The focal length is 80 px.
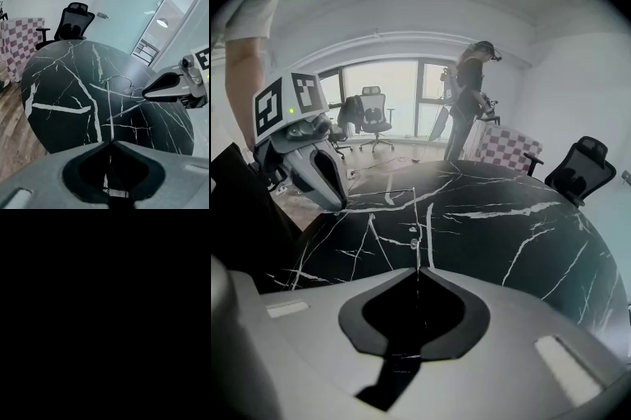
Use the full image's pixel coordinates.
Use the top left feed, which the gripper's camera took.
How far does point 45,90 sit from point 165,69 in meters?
0.280

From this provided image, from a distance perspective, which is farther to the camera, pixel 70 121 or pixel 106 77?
pixel 106 77

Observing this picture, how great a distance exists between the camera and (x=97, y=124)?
142mm

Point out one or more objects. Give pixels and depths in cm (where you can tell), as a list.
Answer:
- glasses (121,81)
- black marble tabletop (56,95): 14.8 cm

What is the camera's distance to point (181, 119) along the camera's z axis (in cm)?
27.2

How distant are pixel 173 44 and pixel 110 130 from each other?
104.1 cm

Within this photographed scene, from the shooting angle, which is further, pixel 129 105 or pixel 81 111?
pixel 129 105

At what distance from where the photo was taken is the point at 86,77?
210mm

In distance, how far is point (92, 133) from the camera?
13.0 cm

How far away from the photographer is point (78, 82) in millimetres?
190

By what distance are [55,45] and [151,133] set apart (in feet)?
1.511

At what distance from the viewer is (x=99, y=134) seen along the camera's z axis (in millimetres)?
132

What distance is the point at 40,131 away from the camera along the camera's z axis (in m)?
0.102

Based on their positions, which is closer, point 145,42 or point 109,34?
point 109,34

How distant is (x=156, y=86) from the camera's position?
176mm

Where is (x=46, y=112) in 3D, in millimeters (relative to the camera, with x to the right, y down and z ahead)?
(-94, 14, 122)

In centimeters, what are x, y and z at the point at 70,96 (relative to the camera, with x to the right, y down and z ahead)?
(-6.8, -1.6, 15.9)

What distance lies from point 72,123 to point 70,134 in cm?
1.8
